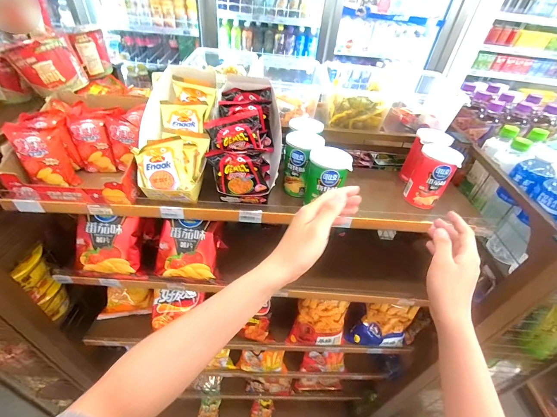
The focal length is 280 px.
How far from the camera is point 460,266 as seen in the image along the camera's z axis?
0.366 meters

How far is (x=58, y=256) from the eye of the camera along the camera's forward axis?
0.962 metres

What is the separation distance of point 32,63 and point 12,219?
36.0cm

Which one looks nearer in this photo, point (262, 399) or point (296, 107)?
point (296, 107)

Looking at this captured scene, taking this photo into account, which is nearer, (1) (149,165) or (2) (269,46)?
(1) (149,165)

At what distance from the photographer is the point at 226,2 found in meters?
1.885

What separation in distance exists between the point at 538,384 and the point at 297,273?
2.230m

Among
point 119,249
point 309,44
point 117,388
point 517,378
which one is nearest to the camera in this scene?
point 117,388

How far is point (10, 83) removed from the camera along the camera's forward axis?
0.712m

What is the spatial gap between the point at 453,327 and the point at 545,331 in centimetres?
51.7

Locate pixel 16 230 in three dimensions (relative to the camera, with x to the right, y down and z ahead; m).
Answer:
(-0.552, 0.046, 0.579)

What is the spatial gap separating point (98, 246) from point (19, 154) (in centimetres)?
23.0

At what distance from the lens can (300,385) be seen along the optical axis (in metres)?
1.178

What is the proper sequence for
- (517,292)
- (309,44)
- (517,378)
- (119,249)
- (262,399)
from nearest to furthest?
(517,292)
(119,249)
(517,378)
(262,399)
(309,44)

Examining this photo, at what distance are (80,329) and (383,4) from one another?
238.5 cm

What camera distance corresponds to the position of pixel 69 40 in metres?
0.671

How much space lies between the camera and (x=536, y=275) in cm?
44.4

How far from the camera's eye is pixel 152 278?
0.654 metres

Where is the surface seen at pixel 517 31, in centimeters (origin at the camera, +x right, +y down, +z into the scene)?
(164.0, -122.0, 189.2)

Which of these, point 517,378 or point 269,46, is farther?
point 269,46

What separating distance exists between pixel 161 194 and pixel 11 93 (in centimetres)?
55.8

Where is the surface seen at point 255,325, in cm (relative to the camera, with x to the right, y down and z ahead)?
(-6.2, 32.0, 75.2)

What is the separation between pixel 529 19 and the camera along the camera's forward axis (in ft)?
6.359
